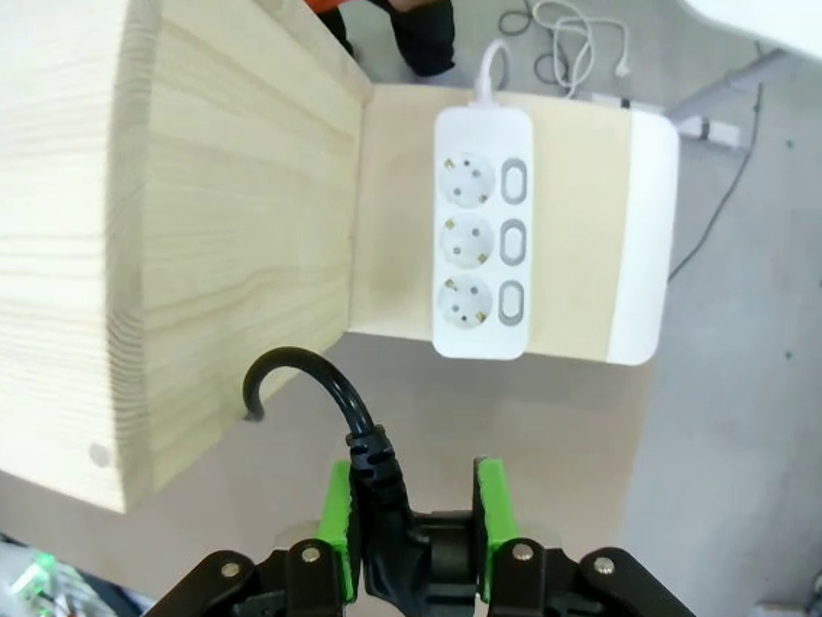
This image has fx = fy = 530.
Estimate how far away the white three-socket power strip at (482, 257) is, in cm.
37.5
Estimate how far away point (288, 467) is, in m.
0.516
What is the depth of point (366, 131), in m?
0.384
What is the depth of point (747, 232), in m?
1.224
